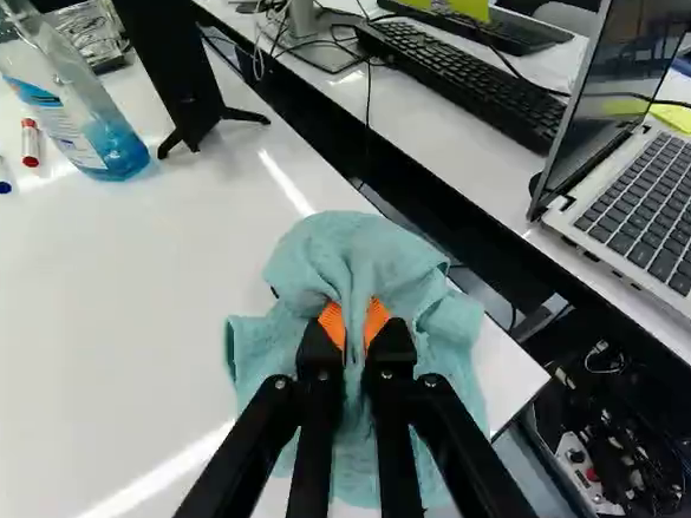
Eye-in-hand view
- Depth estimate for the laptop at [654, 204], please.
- The camera is 279 millimeters from the laptop at [654, 204].
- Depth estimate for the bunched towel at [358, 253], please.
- The camera is 200 millimeters from the bunched towel at [358, 253].
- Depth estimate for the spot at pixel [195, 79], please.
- The camera is 288 millimeters from the spot at pixel [195, 79].
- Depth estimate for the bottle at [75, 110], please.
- The camera is 279 millimeters from the bottle at [75, 110].
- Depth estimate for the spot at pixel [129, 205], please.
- The camera is 325 millimeters from the spot at pixel [129, 205].
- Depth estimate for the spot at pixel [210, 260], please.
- The camera is 280 millimeters from the spot at pixel [210, 260].
